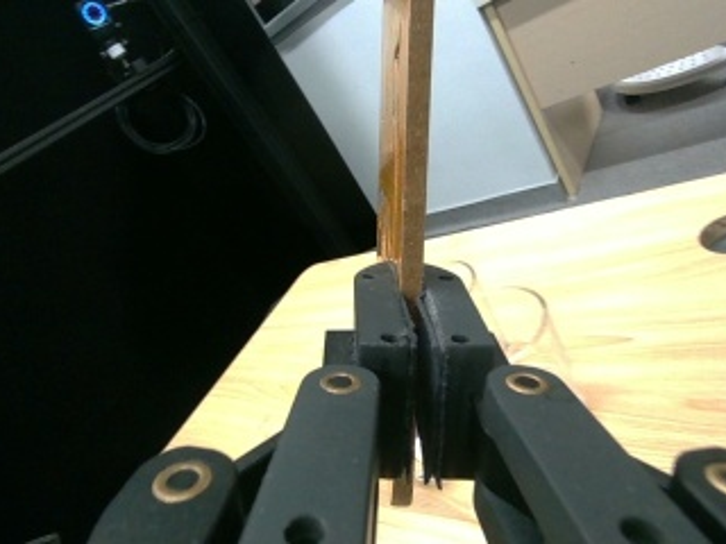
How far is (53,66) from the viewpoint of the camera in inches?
52.27

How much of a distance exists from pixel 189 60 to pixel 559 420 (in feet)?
5.570

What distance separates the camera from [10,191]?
122.1 centimetres

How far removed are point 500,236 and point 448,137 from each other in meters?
1.225

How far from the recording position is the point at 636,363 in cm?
32.4

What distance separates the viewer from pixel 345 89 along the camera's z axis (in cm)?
172.8

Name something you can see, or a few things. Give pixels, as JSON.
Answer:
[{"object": "held mat", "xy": [407, 137]}]

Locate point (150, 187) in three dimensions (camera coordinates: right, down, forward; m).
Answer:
(-0.649, -0.260, 1.498)

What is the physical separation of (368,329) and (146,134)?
1623 mm

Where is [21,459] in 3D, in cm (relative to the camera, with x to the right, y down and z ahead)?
(-82.8, 45.4, 117.8)

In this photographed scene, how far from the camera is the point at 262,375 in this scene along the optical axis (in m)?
0.592

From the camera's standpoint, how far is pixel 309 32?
1640 mm

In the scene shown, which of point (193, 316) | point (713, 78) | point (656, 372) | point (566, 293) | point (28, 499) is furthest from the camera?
point (713, 78)

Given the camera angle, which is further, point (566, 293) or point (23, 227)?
point (23, 227)

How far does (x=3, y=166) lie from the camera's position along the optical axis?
120.1 centimetres

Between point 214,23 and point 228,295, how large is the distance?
0.858 m

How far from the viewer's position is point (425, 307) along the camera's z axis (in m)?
0.094

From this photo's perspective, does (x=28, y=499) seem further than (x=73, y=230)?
No
